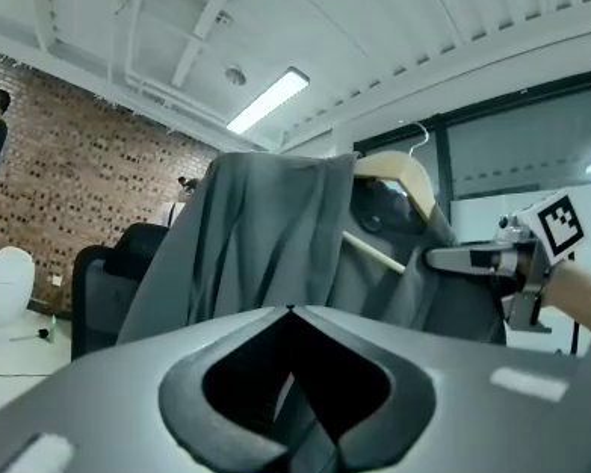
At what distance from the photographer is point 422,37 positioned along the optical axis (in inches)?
48.00

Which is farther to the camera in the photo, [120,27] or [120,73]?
[120,73]

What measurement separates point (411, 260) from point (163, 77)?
3014mm

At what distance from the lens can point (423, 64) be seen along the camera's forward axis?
4.781 feet

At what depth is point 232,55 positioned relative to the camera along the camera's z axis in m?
1.701

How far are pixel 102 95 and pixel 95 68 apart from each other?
1.427 feet

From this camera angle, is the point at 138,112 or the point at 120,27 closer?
the point at 120,27

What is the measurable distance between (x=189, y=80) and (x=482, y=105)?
9.751ft

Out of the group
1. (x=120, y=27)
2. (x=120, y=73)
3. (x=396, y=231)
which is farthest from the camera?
(x=120, y=73)

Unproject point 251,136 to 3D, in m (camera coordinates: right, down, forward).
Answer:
(-0.558, -1.251, 2.666)

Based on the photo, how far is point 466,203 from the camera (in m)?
1.516

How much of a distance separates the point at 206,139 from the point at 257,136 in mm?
678

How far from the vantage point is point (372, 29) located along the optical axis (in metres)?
1.264

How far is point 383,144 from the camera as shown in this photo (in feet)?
7.433

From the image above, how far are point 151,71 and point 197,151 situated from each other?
3.681 ft

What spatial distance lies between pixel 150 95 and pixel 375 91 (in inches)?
102.47

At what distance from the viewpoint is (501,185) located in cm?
138.1

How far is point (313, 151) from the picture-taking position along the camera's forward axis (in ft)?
8.615

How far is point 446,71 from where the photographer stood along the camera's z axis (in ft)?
4.355

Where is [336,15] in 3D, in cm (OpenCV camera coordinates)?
(31.6, -161.3, 120.6)

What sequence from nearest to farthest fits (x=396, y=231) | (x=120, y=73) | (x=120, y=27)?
(x=396, y=231) < (x=120, y=27) < (x=120, y=73)

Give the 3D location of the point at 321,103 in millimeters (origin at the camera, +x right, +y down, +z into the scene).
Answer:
(293, -1471, 2256)

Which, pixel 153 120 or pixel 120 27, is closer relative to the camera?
pixel 120 27
